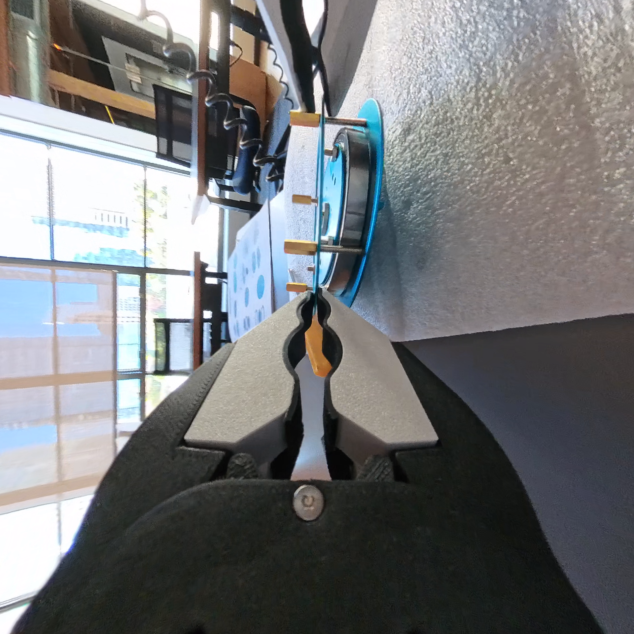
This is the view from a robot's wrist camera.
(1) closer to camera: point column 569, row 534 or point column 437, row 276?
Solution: Point column 569, row 534
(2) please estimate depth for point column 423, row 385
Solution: 7.9 cm
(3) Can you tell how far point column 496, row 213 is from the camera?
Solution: 10.8 cm
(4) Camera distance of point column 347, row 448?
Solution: 7.2 cm
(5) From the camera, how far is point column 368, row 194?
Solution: 12.5 cm
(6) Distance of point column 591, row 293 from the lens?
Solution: 8.3 cm
